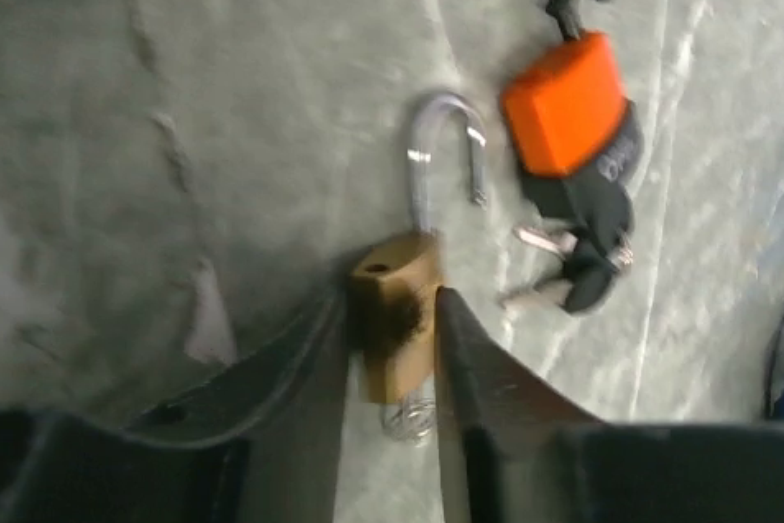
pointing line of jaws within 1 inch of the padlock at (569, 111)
no

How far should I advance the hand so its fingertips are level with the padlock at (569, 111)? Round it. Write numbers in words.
two inches

